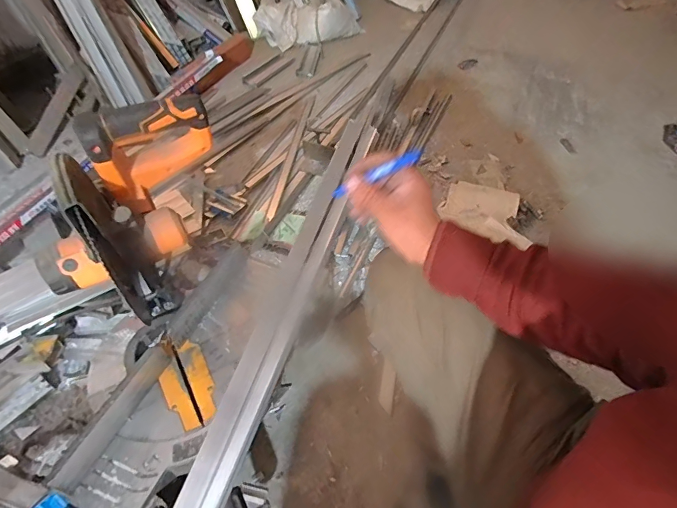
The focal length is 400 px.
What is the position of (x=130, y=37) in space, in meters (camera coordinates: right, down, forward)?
(-0.745, -0.782, 1.503)

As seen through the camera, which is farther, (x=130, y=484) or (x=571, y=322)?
(x=130, y=484)

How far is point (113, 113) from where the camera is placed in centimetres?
51.2

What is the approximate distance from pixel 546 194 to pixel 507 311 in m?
1.02

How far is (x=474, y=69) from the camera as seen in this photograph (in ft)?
6.00

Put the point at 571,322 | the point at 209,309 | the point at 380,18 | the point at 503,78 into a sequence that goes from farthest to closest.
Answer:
the point at 380,18 > the point at 503,78 > the point at 209,309 > the point at 571,322

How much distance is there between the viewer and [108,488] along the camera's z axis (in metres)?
0.63

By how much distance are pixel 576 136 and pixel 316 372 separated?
127.5cm

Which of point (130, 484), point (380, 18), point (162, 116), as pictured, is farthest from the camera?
point (380, 18)

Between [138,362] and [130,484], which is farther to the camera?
[138,362]

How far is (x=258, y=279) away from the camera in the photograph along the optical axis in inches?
34.24

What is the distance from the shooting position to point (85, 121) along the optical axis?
0.50 metres

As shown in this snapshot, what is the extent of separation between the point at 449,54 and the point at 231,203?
142.8cm

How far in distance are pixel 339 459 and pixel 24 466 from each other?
0.54 metres

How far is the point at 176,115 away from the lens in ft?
1.75

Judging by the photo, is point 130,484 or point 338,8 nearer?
point 130,484

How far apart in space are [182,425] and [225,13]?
190.6 cm

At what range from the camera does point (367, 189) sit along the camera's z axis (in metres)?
0.40

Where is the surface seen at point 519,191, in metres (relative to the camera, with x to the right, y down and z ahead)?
(0.575, -0.199, 1.220)

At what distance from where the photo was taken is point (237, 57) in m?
1.72

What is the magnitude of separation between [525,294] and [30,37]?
2028 mm

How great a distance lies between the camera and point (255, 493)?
0.74m

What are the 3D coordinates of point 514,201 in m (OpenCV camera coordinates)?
(0.538, -0.159, 1.175)
